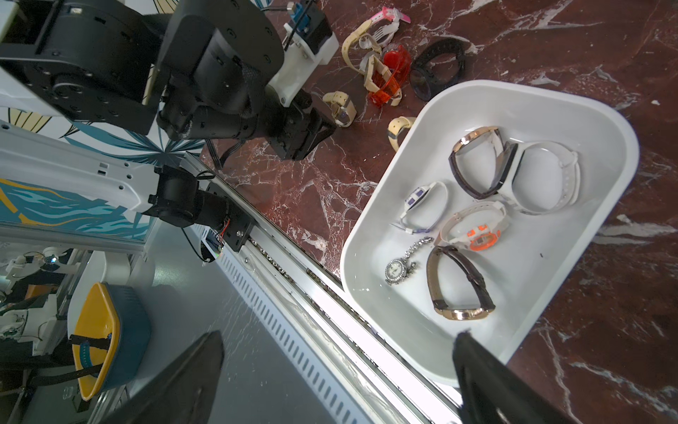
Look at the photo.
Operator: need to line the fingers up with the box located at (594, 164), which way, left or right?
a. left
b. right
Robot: b.
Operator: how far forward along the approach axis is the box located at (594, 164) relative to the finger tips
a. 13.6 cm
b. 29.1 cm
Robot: a.
